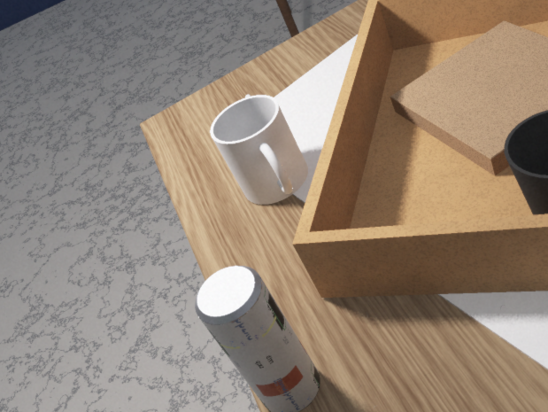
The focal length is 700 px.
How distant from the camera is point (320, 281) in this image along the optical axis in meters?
0.626

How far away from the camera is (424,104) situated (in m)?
0.746

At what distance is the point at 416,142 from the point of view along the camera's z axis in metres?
0.744

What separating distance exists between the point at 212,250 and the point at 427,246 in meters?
0.274

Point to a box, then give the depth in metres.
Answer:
(484, 92), 0.721 metres

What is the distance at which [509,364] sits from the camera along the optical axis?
52.8cm

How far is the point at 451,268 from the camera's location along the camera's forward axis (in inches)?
22.33

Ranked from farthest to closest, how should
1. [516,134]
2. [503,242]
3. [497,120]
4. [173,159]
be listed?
[173,159], [497,120], [516,134], [503,242]

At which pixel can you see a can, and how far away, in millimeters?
(258, 339), 505 millimeters

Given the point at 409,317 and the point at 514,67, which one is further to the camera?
the point at 514,67

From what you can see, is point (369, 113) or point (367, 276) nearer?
point (367, 276)

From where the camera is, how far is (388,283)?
0.603 metres

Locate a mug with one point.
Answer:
[259,149]

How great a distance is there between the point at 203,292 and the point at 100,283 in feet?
4.689

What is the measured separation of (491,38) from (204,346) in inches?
39.85

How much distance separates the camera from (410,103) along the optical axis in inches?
29.80

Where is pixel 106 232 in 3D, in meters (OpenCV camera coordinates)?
(-0.485, 0.077, 2.032)

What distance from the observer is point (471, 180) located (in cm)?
67.3

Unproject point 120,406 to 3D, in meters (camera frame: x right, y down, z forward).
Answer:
(-0.336, 0.439, 1.539)

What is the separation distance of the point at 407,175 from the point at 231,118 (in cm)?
20.5
